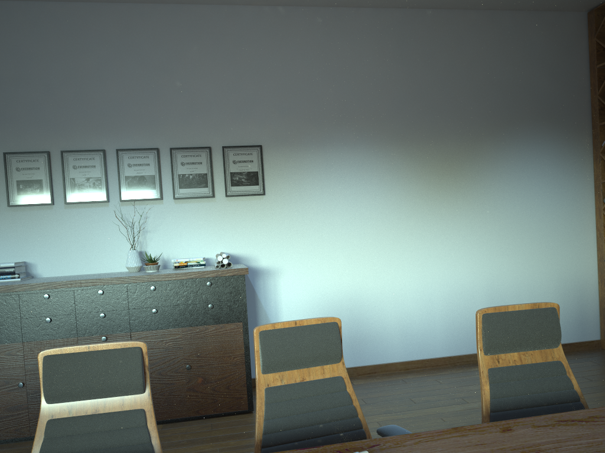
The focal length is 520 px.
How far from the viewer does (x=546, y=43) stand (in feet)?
18.5

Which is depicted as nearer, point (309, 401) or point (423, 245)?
point (309, 401)

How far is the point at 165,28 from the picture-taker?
4.90 m

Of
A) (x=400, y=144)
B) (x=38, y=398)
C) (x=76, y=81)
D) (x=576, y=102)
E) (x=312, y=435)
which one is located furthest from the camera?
(x=576, y=102)

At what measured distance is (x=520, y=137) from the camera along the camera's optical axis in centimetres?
561

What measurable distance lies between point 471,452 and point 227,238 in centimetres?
375

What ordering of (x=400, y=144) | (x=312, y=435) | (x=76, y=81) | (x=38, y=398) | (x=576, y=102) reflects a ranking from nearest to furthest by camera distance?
1. (x=312, y=435)
2. (x=38, y=398)
3. (x=76, y=81)
4. (x=400, y=144)
5. (x=576, y=102)

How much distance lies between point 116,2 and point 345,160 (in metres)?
2.59

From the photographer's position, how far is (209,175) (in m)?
4.99

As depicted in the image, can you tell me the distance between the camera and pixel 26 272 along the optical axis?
4730 mm

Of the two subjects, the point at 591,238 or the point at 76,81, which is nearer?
the point at 76,81

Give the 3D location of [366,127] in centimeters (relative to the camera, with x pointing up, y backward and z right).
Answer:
(125, -529, 64)

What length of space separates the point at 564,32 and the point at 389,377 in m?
4.16

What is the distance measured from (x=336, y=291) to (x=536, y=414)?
10.3ft

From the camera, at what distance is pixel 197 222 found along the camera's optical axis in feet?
16.4

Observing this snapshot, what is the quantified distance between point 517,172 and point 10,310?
500 cm

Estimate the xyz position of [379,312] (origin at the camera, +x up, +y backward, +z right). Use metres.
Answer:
(-0.63, -5.36, 0.79)

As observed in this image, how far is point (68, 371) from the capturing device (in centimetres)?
196

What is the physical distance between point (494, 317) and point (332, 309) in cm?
305

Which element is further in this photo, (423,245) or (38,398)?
(423,245)

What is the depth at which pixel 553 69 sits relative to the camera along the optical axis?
5662 millimetres

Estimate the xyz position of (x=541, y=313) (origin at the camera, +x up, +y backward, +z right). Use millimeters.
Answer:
(-278, -2314, 1057)

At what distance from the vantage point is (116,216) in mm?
4661
